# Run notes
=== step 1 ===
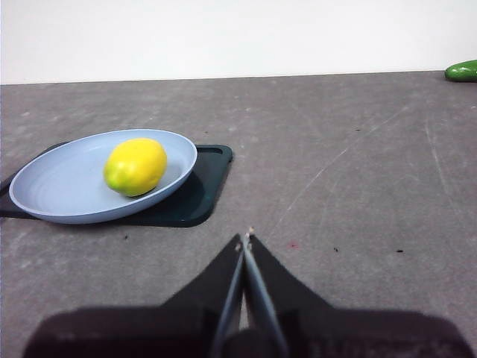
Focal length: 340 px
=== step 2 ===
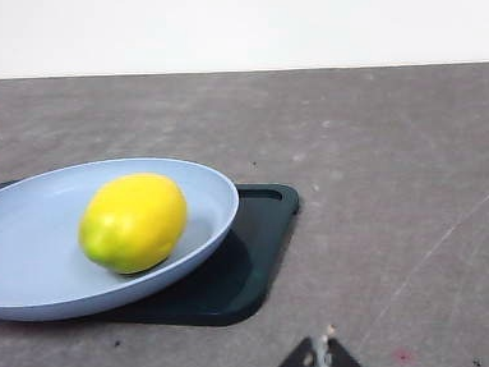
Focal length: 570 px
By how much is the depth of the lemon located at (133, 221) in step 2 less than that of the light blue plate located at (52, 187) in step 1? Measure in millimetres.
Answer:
51 mm
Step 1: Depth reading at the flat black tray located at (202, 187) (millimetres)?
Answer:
approximately 383 mm
